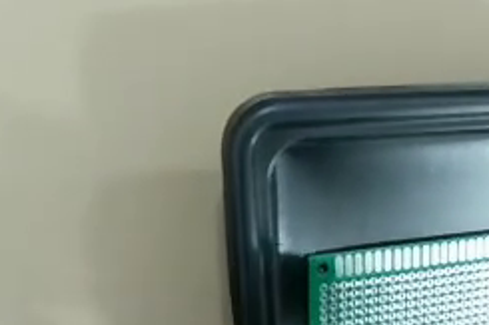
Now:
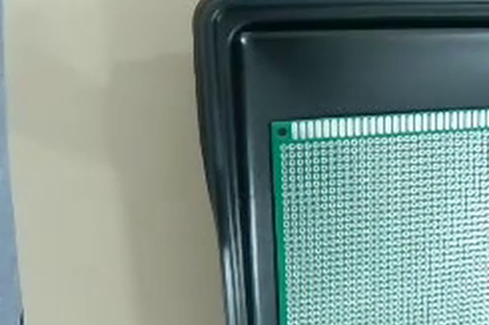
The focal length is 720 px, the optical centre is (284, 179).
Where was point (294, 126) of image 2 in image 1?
[338, 260]
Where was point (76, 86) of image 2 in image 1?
[46, 214]
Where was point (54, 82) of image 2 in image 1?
[16, 208]
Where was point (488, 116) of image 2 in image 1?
out of view
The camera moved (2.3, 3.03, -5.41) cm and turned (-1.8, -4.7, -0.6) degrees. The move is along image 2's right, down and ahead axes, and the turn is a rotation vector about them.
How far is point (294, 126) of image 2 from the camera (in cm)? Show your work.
Same point in image 1: (338, 260)
Lens distortion: small
Corrected for the turn = (338, 260) rotated by (1.8, 4.7, 0.6) degrees = (397, 239)
Shift in y = 239 - 126 = 113 px
Pixels from centre = 239 - 179 = 60 px
Depth = (focal length * move down - pixels from centre * move ahead) / shift = (720 * 3.03 - 60 * (-5.41)) / 113 = (2181.6 - (-324.6)) / 113 = 2506.2 / 113 = 22.2 cm
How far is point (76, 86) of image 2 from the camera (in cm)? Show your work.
Same point in image 1: (46, 214)
Lens distortion: too large to triangulate
Depth by eye: about 21.0 cm
